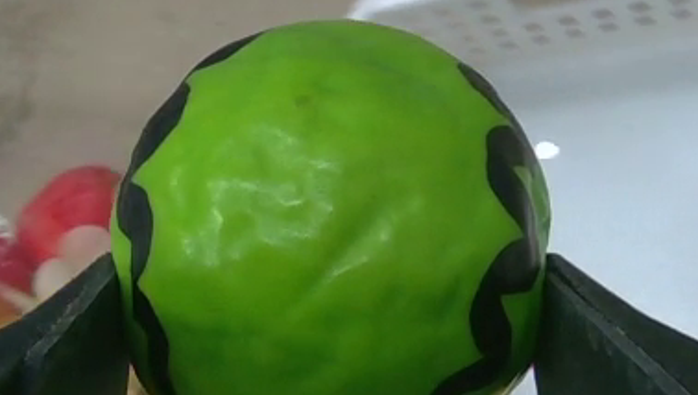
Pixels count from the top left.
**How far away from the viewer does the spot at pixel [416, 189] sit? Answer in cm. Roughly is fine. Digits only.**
11

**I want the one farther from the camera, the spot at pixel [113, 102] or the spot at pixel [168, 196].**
spot at pixel [113, 102]

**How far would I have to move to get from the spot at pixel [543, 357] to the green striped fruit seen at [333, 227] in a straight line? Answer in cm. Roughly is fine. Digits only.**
4

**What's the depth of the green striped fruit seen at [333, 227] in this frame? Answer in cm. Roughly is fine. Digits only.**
11

